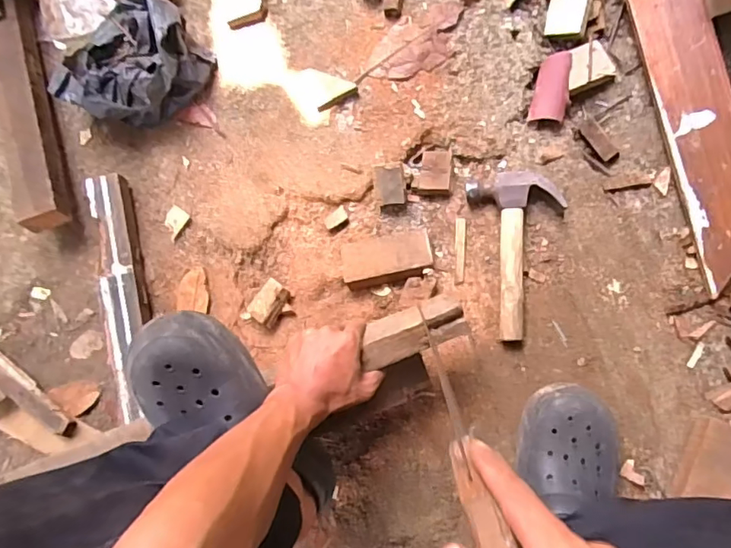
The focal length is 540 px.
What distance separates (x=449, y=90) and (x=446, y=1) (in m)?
0.129

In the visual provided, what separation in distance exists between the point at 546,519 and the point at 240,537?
0.189 metres

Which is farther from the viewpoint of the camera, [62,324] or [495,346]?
[62,324]

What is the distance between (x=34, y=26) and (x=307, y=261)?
541 mm

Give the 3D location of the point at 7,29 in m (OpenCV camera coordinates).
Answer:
(-0.492, -0.335, 0.794)

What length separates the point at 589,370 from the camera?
0.672 m

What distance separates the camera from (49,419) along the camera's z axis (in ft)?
2.412

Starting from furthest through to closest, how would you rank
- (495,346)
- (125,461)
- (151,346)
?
(495,346), (151,346), (125,461)

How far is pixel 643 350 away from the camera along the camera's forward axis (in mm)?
663

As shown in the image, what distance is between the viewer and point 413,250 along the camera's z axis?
0.711 m

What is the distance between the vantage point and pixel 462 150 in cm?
74.7

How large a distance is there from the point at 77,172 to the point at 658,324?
82.7 centimetres

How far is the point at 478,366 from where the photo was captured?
0.694m

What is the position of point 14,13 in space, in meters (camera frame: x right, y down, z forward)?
(-0.489, -0.362, 0.806)

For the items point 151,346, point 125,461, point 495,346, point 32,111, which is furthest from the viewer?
point 32,111

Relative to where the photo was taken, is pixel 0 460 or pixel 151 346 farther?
pixel 0 460

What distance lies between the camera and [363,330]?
607mm

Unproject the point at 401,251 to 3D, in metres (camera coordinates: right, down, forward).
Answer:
(0.048, -0.028, 0.713)

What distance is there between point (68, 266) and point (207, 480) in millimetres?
587

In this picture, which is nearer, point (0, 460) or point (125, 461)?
point (125, 461)

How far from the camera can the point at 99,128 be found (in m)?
0.818

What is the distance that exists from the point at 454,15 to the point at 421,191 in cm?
24.8

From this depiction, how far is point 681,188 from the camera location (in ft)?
2.246
